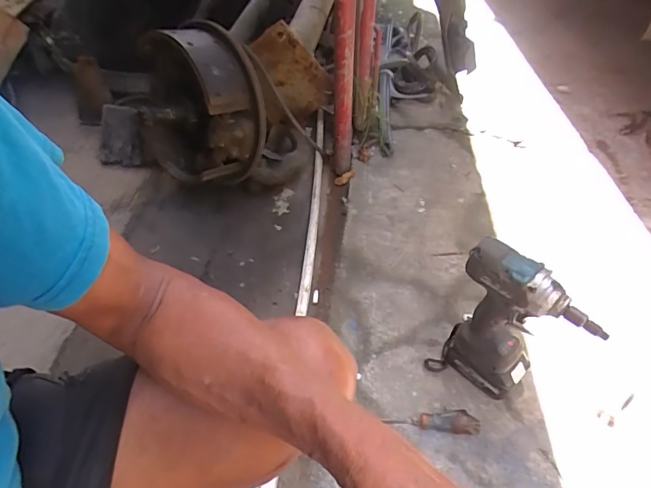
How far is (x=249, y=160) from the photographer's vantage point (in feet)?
2.996

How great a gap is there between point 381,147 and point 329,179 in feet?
0.516

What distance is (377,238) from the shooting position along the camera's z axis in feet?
3.017

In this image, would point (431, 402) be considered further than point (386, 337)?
No

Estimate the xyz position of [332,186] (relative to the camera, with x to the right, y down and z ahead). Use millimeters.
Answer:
(17, -136, 1033)

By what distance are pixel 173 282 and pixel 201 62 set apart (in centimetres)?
54.9

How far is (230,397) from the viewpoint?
0.312 meters

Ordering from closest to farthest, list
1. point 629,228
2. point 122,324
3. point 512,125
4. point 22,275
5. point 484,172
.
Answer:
point 22,275
point 122,324
point 629,228
point 512,125
point 484,172

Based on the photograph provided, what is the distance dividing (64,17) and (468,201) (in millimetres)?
1172

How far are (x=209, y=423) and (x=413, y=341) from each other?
18.17 inches

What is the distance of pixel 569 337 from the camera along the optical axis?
2.336ft

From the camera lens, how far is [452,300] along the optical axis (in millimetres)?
802

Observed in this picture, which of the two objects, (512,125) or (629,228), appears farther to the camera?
(512,125)

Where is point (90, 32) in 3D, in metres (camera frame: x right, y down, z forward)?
(-0.647, -0.582, 1.194)

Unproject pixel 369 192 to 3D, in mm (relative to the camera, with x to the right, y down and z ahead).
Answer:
(102, -119, 1011)

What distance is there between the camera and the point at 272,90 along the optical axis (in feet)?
2.943

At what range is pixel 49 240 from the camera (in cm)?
24.6

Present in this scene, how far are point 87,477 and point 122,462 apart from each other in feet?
0.112

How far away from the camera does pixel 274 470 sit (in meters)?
0.384

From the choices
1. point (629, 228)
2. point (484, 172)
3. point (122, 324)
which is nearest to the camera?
point (122, 324)

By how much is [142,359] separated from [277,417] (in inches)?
5.02

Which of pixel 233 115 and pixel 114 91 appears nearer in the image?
pixel 233 115

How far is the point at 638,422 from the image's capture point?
2.046 feet
